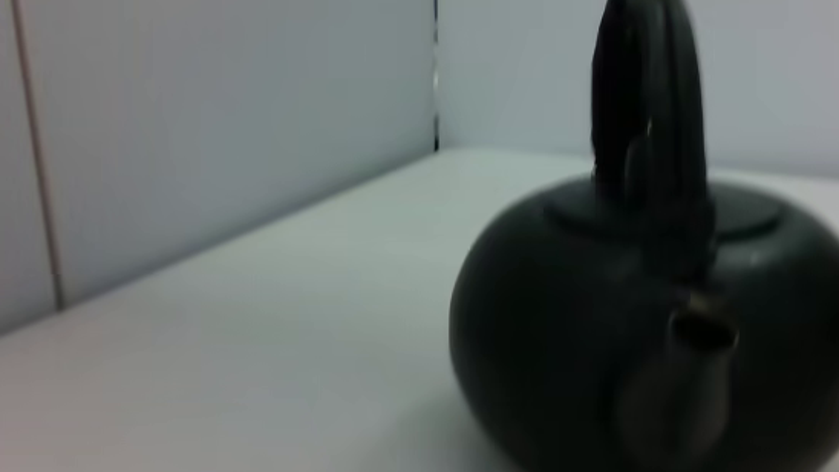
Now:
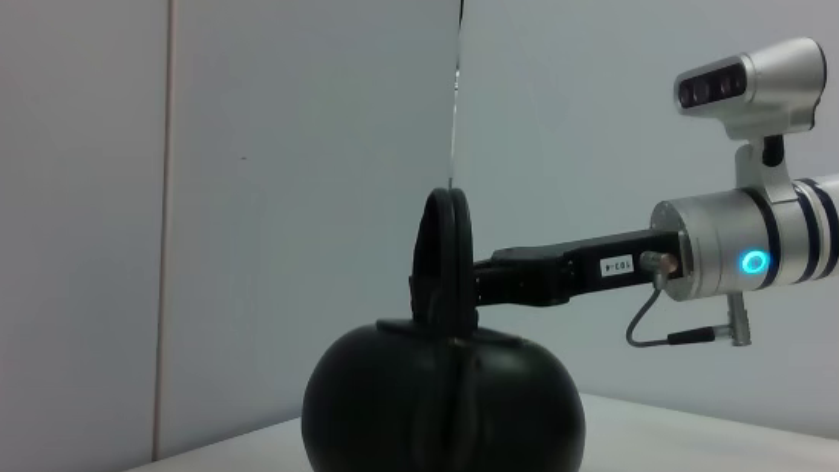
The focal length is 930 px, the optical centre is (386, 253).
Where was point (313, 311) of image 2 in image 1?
[263, 88]
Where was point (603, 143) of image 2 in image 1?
out of view
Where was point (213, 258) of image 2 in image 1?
[101, 21]
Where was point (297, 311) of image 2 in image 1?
[241, 90]
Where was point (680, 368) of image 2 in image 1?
[743, 120]
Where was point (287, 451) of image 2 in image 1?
[242, 279]
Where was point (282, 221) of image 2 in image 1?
out of view
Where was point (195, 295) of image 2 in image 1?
[81, 77]
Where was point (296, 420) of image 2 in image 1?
[257, 232]
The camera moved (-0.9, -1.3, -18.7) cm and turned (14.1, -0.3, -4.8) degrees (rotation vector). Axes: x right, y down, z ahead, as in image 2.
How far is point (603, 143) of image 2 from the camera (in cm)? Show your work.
In image 1: out of view, so can't triangulate
Depth ≈ 88.7 cm
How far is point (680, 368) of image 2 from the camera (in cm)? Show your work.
In image 1: (743, 120)
Lens distortion: small
Corrected for the turn = (743, 120) rotated by (-14.1, 0.3, 4.8) degrees = (749, 380)
Disparity in x = 749 - 680 = 69 px
Pixels from centre = 749 - 386 = 363 px
Depth = (focal length · move right - pixels from centre · move ahead) / disparity = (930 · (-0.9) - 363 · (-18.7)) / 69 = (-837 - (-6788.1)) / 69 = 5951.1 / 69 = 86.2 cm
